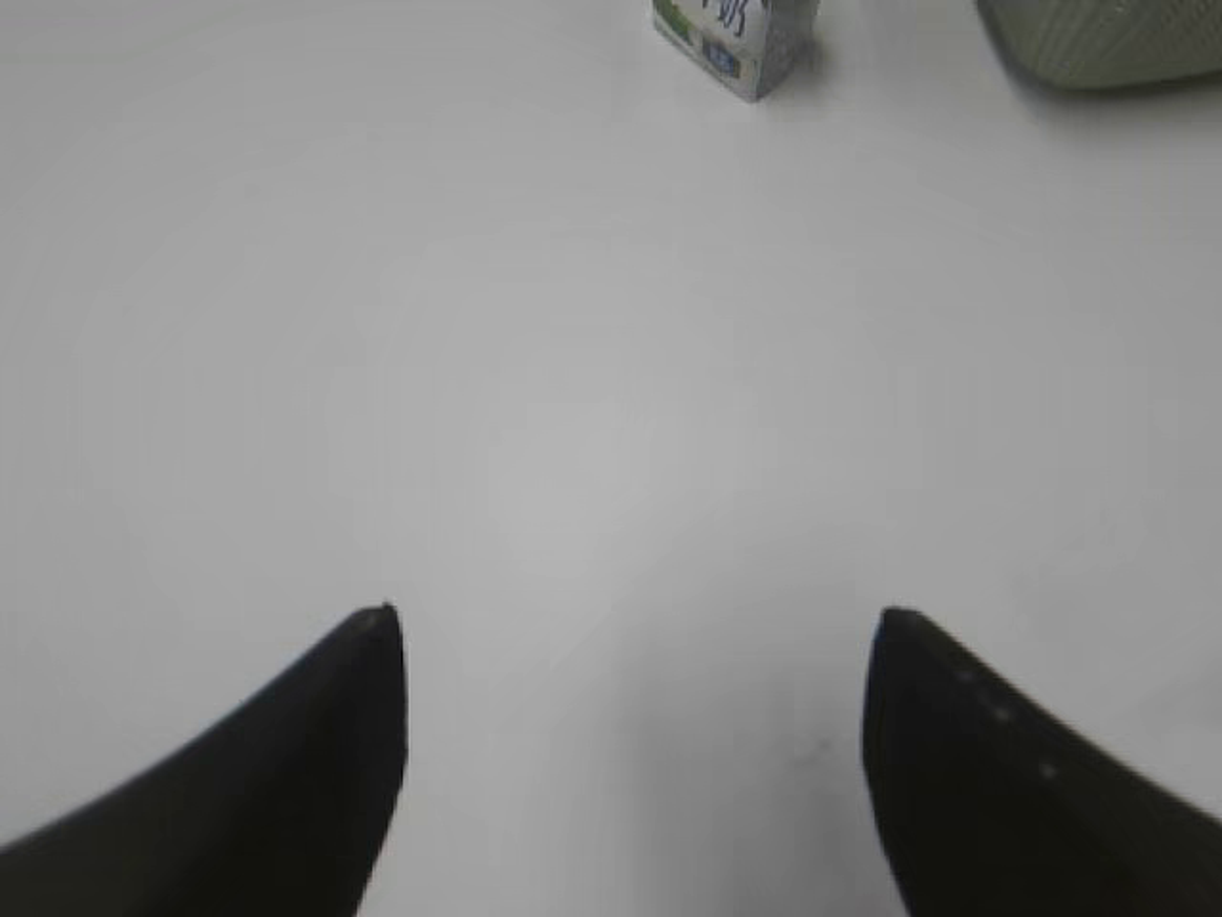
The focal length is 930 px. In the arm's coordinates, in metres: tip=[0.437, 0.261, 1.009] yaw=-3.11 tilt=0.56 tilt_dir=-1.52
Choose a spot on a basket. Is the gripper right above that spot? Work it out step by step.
Basket: at (1110, 39)
Going straight down, the gripper lands at: (633, 644)
Gap right in the picture ≈ 0.185 m
Gap up in the picture ≈ 0.232 m
Picture right, in the arm's axes = (cos(yaw), sin(yaw)) = (cos(-3.11), sin(-3.11)) = (-1.000, -0.032)
Picture up, in the arm's axes = (-sin(yaw), cos(yaw)) = (0.032, -1.000)
Move = gap right × picture right + gap up × picture up = 0.185 × (-1.000, -0.032) + 0.232 × (0.032, -1.000) = (-0.178, -0.238) m
Target = tip + move = (0.437, 0.261) + (-0.178, -0.238) = (0.259, 0.023) m
Length of the move = √((-0.178)² + (-0.238)²) = 0.297 m
Lined up (within 0.02 m)? 0.297 ≥ 0.02, so no
